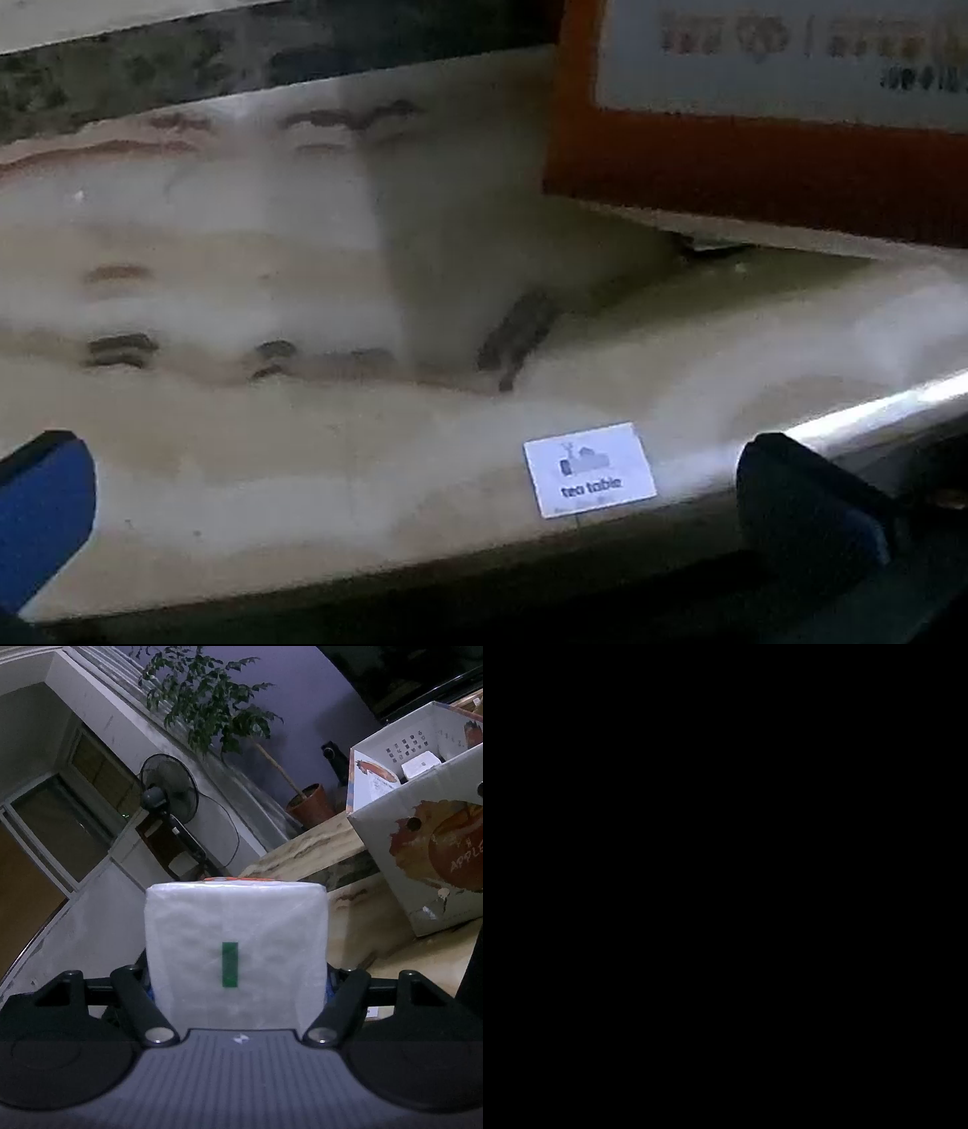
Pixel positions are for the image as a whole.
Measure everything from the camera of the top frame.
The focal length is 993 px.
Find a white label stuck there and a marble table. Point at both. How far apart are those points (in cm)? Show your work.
White label stuck there: pixel (588, 467), depth ≈ 34.6 cm
Marble table: pixel (229, 424), depth ≈ 37.0 cm
Difference in the image plane ≈ 13.4 cm
Depth difference = 37.0 − 34.6 = 2.4 cm
Straight-line distance = √(difference in the image plane² + depth difference²) = √(13.4² + 2.4²) = 13.6 cm
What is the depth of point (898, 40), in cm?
11.1
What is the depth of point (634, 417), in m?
0.360
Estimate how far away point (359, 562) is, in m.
0.323
